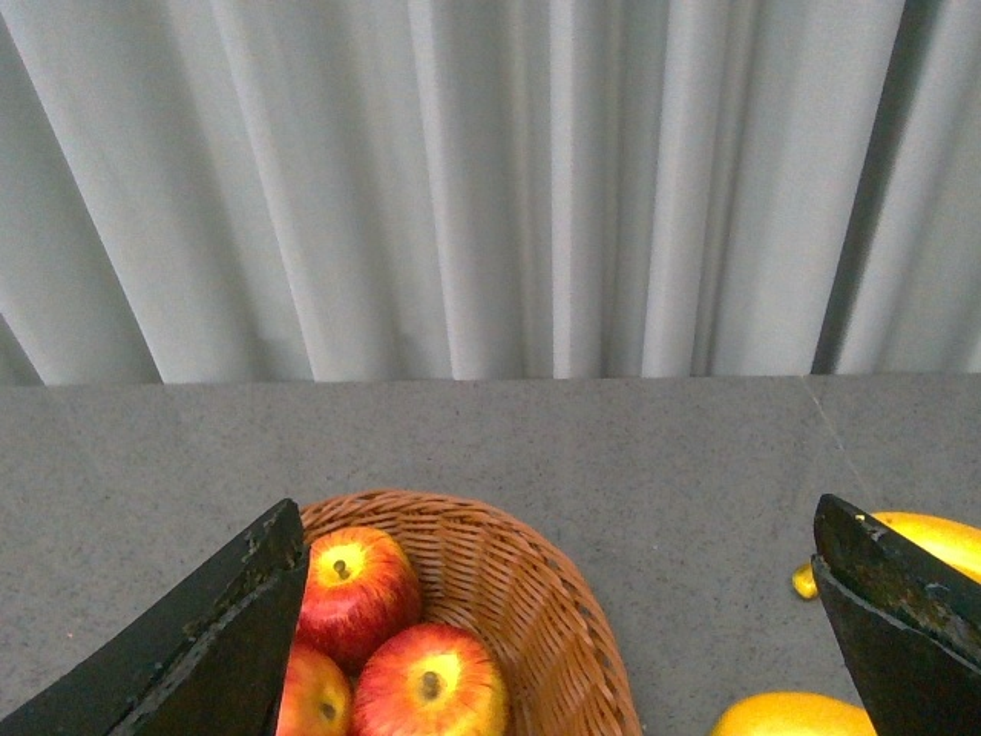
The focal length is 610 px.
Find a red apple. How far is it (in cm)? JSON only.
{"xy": [362, 597], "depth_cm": 30.2}
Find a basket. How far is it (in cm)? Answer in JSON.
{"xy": [495, 578], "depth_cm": 34.7}
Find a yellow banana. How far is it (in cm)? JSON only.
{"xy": [948, 540], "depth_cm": 35.7}
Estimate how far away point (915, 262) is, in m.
0.521
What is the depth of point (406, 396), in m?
0.587
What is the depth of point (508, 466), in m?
0.491
